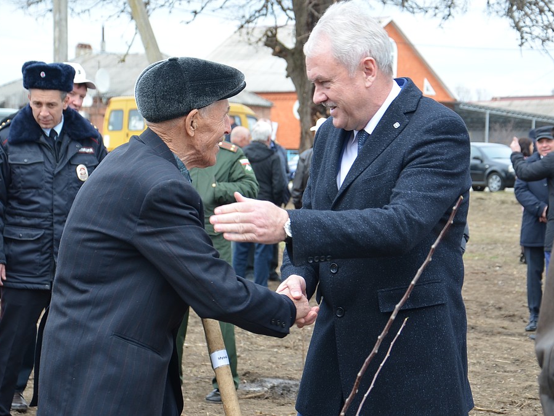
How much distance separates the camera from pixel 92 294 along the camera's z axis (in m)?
2.17

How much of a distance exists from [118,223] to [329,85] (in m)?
0.85

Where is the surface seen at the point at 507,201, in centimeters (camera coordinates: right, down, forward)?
(551, -16, 1799)

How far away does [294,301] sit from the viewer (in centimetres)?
254

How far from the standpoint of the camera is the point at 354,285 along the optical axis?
97.6 inches

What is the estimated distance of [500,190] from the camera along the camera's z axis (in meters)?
23.4

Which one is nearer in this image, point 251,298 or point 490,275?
point 251,298

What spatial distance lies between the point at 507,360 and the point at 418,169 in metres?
4.69

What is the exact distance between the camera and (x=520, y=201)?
26.9 feet

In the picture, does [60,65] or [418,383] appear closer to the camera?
[418,383]

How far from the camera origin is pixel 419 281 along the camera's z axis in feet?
7.86

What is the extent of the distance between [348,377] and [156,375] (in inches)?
26.1

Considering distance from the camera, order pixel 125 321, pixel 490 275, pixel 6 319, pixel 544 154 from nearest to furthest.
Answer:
pixel 125 321, pixel 6 319, pixel 544 154, pixel 490 275

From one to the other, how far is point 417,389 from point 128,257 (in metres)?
1.00

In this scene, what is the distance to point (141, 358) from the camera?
2179mm

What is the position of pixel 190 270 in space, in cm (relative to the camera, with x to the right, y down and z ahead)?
(-25, 18, 215)

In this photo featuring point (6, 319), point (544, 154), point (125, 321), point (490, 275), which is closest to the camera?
point (125, 321)

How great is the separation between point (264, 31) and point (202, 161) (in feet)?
31.6

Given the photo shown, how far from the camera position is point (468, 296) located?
9.37 m

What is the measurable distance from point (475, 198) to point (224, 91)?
1690 centimetres

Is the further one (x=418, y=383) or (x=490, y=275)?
(x=490, y=275)

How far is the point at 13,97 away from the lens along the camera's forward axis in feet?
146

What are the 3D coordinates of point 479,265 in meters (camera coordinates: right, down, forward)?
(3.12, 0.88, 11.59)
